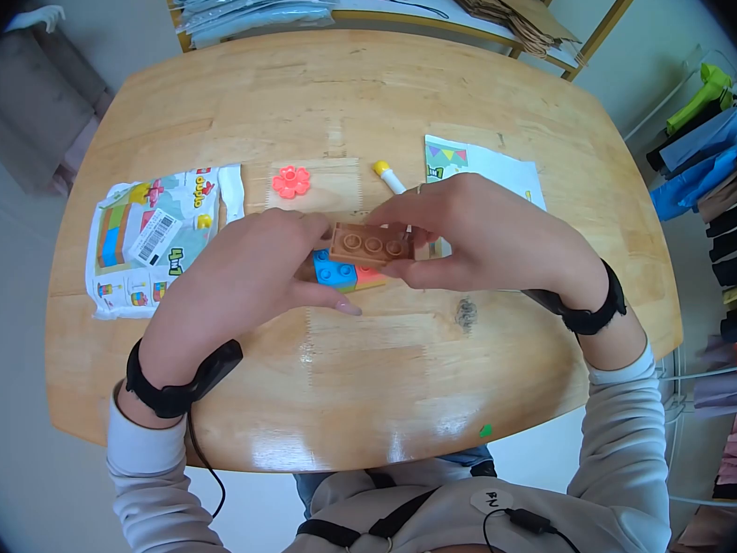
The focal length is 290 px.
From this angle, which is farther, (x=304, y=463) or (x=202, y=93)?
(x=202, y=93)

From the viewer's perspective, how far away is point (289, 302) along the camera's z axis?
182 mm

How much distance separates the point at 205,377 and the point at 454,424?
0.768ft

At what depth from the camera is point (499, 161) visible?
350 mm

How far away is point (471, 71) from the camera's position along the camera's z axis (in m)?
0.41

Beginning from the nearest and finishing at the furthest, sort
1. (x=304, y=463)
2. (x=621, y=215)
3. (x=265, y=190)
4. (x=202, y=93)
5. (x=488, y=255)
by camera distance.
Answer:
(x=488, y=255), (x=304, y=463), (x=265, y=190), (x=202, y=93), (x=621, y=215)

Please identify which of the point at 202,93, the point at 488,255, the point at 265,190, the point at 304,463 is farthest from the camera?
the point at 202,93

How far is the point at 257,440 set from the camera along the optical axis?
0.736 ft

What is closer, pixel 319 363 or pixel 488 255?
pixel 488 255

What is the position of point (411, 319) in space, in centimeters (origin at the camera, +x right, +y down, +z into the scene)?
(4.2, 4.3, 28.0)

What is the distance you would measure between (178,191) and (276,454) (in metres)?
0.29

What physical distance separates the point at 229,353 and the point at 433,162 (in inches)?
12.10

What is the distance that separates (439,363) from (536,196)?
26.9 centimetres

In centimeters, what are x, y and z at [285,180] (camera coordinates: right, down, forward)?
(-9.0, -10.4, 29.1)

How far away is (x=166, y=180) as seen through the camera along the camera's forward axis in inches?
10.05

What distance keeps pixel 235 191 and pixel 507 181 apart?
34.0cm

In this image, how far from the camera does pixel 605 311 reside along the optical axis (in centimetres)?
15.3

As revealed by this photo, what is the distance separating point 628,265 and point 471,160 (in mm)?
339

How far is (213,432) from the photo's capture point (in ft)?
0.72

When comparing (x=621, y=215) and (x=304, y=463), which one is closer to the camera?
(x=304, y=463)

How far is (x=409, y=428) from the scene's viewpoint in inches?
9.74

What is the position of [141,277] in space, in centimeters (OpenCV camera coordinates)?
(-22.4, -0.1, 22.0)

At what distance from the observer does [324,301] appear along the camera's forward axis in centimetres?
21.2
